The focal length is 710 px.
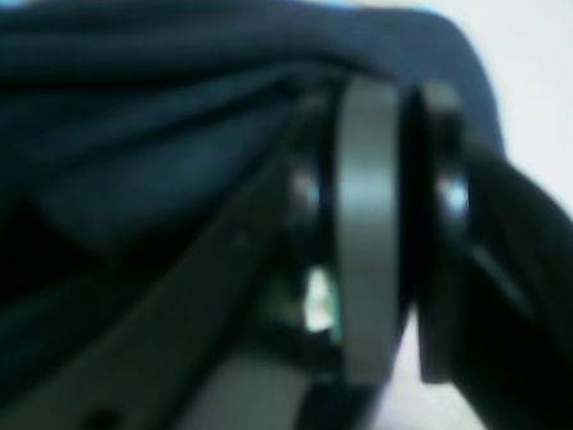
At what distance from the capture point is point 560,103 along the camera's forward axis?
30.1cm

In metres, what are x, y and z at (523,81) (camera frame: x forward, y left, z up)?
(0.303, -0.107, 0.060)

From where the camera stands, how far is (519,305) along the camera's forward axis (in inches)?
2.86

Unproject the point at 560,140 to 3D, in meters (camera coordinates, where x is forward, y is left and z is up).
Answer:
(0.295, -0.121, 0.032)

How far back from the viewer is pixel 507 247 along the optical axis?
0.256 feet

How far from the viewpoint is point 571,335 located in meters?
0.065

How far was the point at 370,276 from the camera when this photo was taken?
3.79 inches

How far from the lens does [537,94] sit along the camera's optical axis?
0.991 feet

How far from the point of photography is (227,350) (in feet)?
0.236

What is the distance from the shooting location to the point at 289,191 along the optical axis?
0.302 ft

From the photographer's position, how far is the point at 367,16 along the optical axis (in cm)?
30.0
